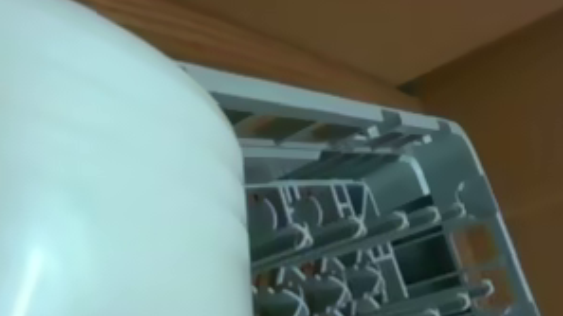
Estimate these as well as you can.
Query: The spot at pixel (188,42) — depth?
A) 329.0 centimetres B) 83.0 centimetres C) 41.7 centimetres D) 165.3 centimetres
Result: C
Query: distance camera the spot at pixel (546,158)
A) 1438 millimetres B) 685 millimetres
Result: B
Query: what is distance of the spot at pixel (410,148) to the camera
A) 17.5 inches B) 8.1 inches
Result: A
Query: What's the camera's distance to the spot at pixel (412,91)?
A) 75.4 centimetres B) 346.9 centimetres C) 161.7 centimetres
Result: A
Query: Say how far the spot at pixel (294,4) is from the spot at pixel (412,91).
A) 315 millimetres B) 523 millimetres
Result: A
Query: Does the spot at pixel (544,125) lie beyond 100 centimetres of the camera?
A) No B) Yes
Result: A
